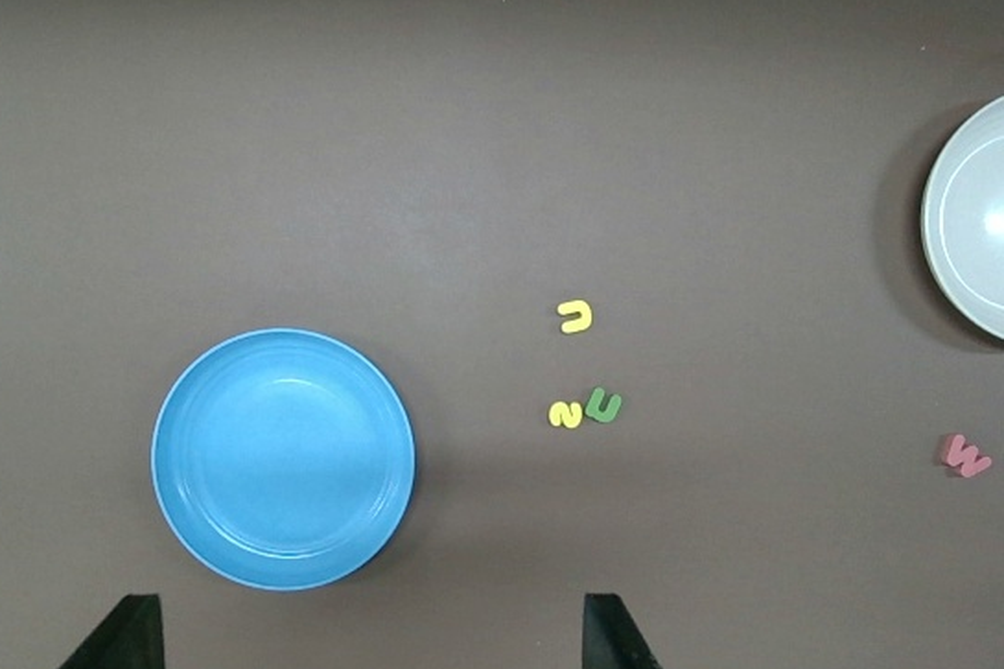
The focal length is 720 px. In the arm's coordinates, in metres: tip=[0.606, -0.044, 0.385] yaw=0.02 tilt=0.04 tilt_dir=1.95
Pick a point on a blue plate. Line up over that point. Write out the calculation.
Blue plate: at (286, 456)
Going straight down, the gripper lands at: (416, 395)
Error right in the image ≈ -0.102 m
Error up in the image ≈ -0.044 m
Image right, in the arm's axes = (cos(yaw), sin(yaw)) = (cos(0.02), sin(0.02)) = (1.000, 0.020)
Image up, in the arm's axes = (-sin(yaw), cos(yaw)) = (-0.020, 1.000)
Move = error right * image right + error up * image up = -0.102 * (1.000, 0.020) + (-0.044) * (-0.020, 1.000) = (-0.101, -0.046) m
New position = tip + move = (0.606, -0.044) + (-0.101, -0.046) = (0.505, -0.090) m
Distance to move = sqrt((-0.101)^2 + (-0.046)^2) = 0.111 m
Lined up already (within 0.02 m)? 0.111 >= 0.02, so no
